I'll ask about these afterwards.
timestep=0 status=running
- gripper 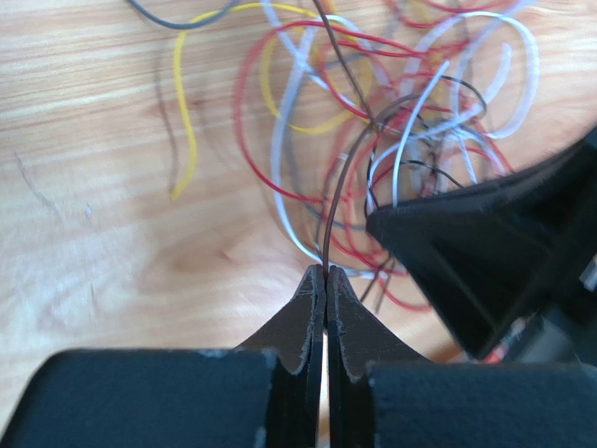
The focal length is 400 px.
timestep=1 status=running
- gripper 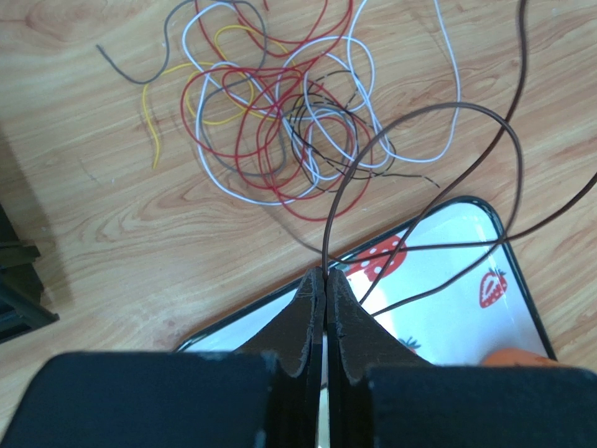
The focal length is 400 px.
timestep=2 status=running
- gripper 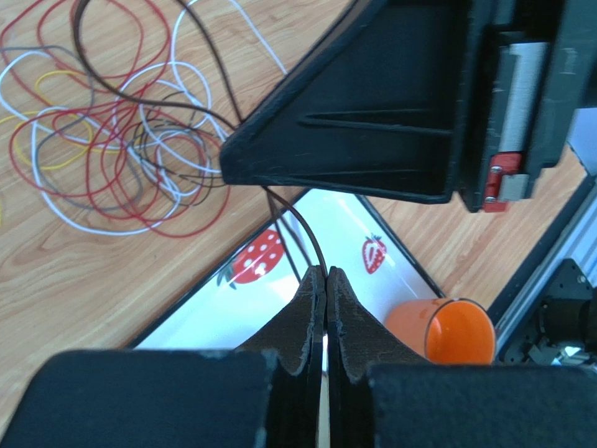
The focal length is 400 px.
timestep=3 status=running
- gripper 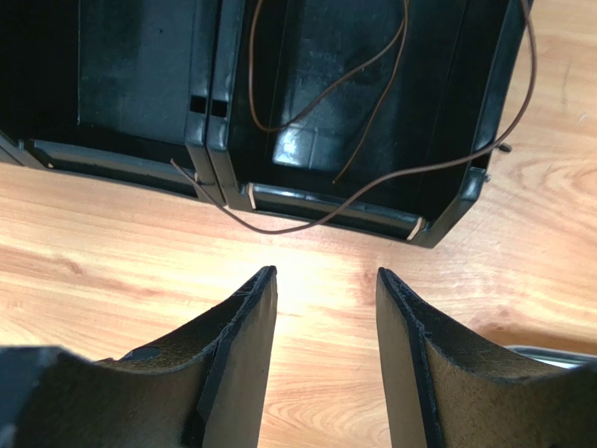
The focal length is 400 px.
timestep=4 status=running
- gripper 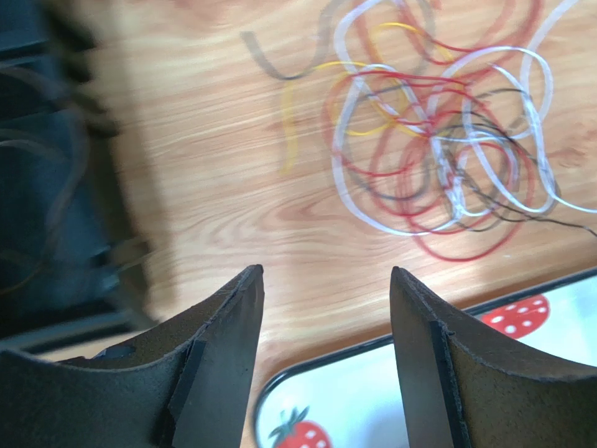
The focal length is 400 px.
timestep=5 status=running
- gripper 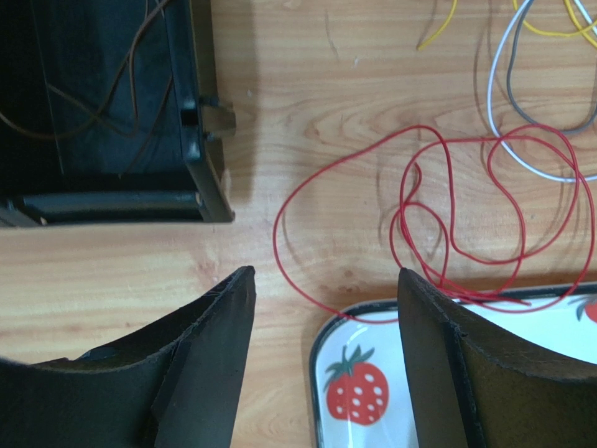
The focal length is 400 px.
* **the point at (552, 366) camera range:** 6.2 cm
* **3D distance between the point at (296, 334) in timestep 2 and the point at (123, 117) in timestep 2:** 36.9 cm
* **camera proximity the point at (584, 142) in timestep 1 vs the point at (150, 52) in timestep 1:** The point at (150, 52) in timestep 1
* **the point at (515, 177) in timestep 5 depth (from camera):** 24.1 cm
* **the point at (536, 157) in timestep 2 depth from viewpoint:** 10.5 cm
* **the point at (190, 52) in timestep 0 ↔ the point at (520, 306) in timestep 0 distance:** 16.2 cm
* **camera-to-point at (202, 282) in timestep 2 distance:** 38.0 cm
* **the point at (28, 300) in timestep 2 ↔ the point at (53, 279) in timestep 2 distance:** 2.4 cm
